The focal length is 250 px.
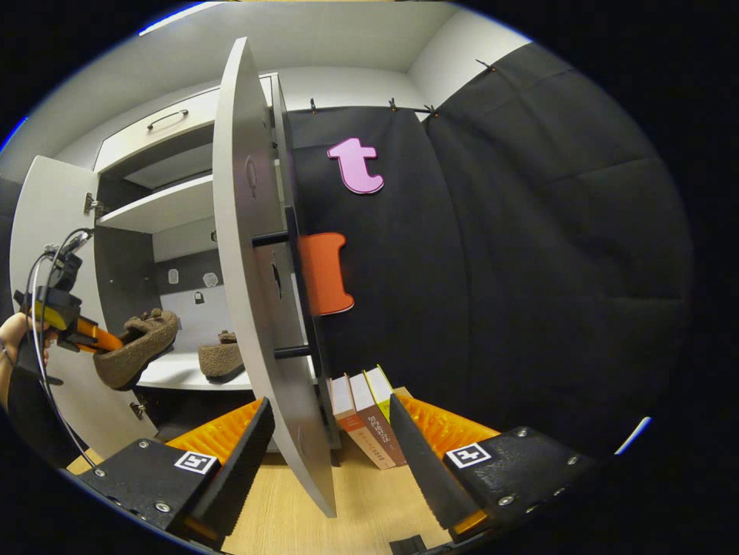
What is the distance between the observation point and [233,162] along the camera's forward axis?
140 millimetres

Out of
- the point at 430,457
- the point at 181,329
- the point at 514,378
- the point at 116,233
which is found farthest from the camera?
the point at 514,378

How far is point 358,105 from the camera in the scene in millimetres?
950

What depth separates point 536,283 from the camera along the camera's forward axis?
0.718 meters

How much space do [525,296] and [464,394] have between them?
55.9 cm

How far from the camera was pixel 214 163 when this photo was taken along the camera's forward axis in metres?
0.133

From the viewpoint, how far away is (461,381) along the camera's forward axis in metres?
0.949

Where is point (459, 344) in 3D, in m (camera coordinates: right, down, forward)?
(0.385, 0.308, 0.945)

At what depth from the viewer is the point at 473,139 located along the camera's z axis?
0.821 metres

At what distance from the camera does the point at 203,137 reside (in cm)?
40.9

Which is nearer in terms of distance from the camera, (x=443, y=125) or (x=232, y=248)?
(x=232, y=248)

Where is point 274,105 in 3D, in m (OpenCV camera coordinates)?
(-0.174, -0.411, 0.368)

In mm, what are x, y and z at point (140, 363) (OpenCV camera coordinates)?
(-327, 145, 222)

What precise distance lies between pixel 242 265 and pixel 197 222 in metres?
0.703

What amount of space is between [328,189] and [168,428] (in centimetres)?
106.1

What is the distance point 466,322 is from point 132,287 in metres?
1.197

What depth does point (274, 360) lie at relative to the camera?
0.568 feet

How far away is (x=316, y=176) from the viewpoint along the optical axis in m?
0.853

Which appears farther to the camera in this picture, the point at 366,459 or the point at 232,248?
the point at 366,459

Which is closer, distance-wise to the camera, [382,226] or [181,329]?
[181,329]

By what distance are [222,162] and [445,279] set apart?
90.2cm

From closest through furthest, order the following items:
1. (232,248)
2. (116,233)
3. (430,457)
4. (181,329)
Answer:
(430,457), (232,248), (116,233), (181,329)

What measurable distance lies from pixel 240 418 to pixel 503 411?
1.086 metres
